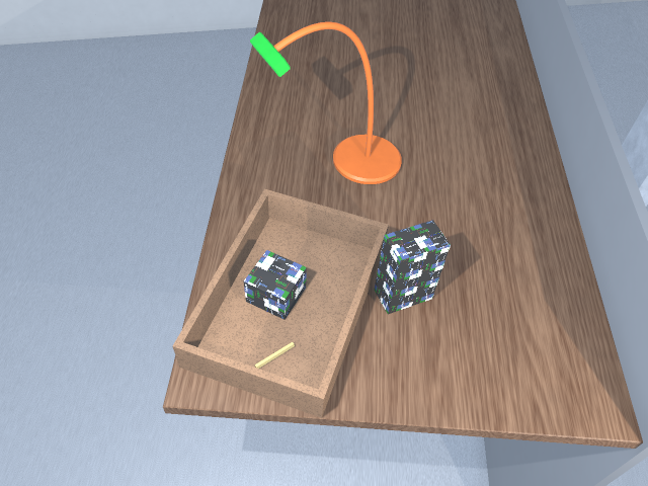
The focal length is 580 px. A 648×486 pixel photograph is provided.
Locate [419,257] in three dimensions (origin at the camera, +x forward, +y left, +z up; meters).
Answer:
(0.960, -0.160, -0.025)

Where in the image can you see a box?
[275,285]

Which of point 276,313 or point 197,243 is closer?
point 276,313

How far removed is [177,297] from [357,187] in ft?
3.547

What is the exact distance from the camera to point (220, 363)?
92.0 cm

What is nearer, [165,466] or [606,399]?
[606,399]

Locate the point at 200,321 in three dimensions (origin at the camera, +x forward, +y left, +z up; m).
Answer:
(0.990, 0.212, -0.135)

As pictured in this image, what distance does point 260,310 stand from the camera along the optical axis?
1.065 m

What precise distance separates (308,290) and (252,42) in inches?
18.03

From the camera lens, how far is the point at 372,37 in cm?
165.4

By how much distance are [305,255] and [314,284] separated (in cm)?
7.1

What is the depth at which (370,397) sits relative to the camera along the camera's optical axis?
0.970m

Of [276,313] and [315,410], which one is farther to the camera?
[276,313]

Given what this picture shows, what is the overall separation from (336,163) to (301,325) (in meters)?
0.421

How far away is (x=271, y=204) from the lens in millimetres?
1168

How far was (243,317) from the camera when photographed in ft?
3.459

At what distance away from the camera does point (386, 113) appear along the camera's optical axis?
4.731 feet

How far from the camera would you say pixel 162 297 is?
2.106 metres
